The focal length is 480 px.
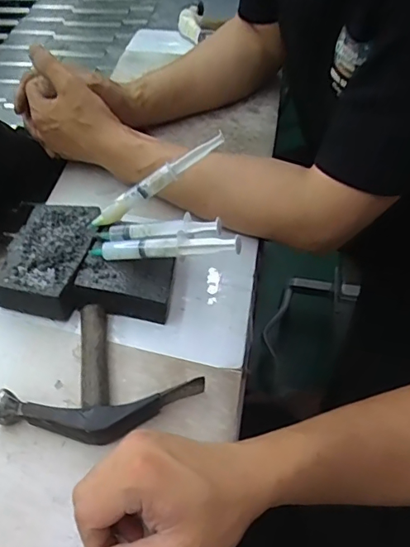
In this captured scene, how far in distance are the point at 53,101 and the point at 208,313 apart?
290 millimetres

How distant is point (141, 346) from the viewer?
433 mm

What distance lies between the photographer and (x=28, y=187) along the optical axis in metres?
0.64

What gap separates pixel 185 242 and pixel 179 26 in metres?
0.61

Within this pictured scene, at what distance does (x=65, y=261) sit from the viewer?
460 millimetres

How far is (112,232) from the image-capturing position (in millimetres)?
478

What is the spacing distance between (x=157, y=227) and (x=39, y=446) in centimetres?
22.4

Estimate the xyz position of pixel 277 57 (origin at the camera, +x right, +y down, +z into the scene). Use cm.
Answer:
(9.3, -28.9, 74.4)

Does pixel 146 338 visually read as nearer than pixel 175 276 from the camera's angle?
Yes

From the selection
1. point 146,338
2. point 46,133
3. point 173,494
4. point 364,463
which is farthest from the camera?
point 46,133

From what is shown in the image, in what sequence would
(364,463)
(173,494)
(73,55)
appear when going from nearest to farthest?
1. (173,494)
2. (364,463)
3. (73,55)

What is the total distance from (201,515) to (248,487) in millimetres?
36

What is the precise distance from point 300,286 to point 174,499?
1.14m

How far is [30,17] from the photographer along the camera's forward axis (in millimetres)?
1130

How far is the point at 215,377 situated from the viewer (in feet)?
1.36

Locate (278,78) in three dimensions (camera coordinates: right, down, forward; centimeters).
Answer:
(10.0, -27.5, 78.0)

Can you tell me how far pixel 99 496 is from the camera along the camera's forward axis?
0.881 feet

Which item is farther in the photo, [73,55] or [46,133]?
[73,55]

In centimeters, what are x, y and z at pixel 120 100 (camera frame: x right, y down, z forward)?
(-10.4, -19.8, 60.1)

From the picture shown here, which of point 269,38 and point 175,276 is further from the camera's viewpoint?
point 269,38

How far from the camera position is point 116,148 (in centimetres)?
54.8

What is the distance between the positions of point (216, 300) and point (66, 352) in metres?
0.15

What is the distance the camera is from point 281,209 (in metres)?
0.50
